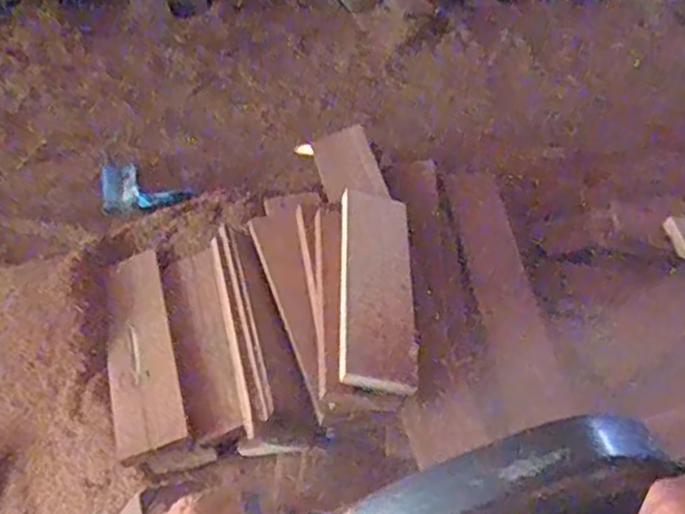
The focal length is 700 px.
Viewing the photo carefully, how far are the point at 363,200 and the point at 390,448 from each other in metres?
0.44

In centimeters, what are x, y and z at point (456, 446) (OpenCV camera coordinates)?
(17.4, 28.9, 107.4)

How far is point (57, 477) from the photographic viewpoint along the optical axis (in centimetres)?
115.9

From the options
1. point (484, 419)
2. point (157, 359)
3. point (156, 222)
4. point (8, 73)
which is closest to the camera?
point (484, 419)

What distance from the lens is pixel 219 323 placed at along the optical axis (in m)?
1.21

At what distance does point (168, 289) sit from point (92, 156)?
0.94 meters

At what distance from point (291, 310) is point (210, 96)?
1.12 meters

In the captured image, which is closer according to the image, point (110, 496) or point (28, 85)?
point (110, 496)

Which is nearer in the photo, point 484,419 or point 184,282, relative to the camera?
point 484,419

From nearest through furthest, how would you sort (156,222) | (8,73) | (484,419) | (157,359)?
(484,419), (157,359), (156,222), (8,73)

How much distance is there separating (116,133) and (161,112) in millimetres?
152

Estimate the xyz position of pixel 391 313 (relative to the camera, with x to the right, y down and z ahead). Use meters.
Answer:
(0.077, 0.088, 1.107)

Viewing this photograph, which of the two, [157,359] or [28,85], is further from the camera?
[28,85]

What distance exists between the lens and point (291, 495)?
43.73 inches

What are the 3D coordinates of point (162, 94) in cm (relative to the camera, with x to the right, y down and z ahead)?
(-54.8, -49.7, 214.8)

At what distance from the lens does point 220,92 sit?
209.0cm

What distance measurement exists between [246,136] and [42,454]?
1145 mm

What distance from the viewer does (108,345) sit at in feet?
4.09

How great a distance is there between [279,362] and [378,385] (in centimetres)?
19.4

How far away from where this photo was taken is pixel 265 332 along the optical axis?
1158mm

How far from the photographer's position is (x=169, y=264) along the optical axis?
1.34m

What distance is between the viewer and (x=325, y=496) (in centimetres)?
111.1

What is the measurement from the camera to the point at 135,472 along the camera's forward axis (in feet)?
3.65
